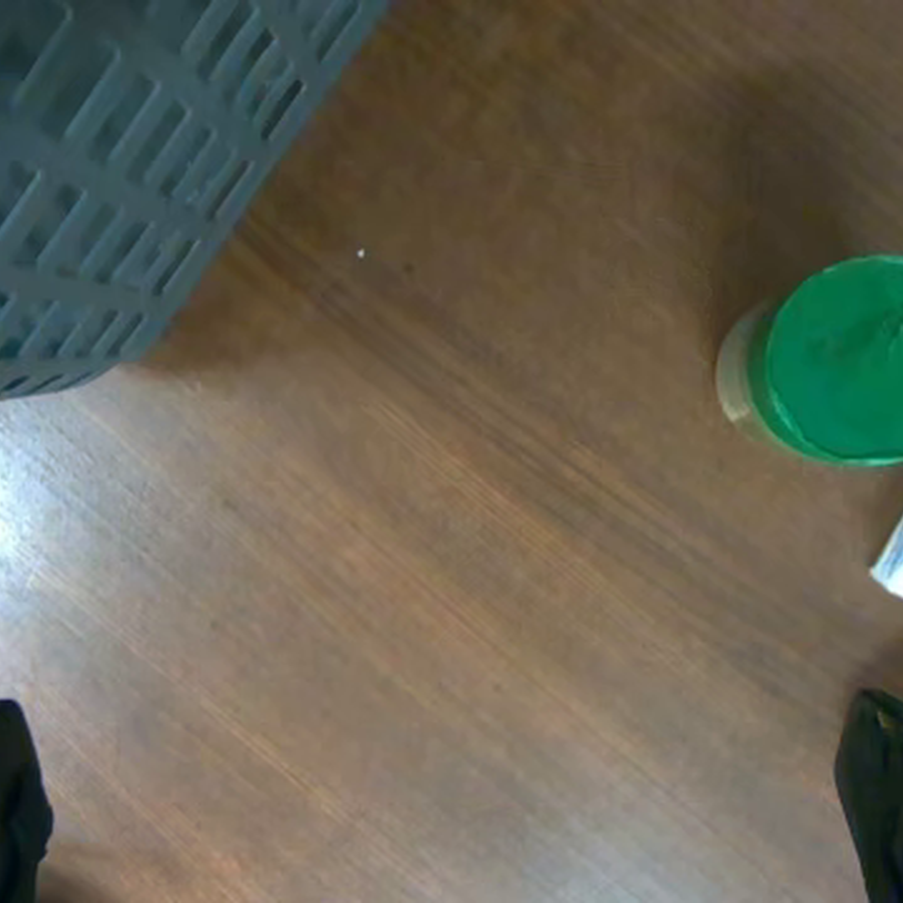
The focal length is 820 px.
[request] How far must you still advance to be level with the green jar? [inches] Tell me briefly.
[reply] Roughly 6.7 inches.
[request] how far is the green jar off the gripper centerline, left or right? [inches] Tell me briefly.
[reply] I'd say 5.0 inches to the right.
